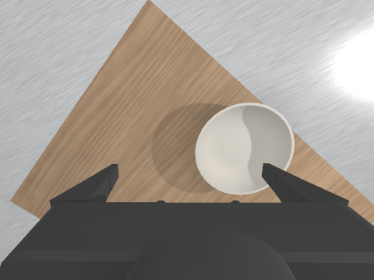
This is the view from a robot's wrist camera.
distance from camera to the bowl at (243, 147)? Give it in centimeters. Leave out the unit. 28.5
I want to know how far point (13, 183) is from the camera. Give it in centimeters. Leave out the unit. 28.3
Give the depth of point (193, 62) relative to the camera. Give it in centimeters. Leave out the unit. 25.3
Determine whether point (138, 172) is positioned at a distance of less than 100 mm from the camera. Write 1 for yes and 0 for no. 0
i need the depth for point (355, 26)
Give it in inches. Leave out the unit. 10.0
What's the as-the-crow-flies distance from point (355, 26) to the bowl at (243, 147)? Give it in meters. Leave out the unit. 0.177
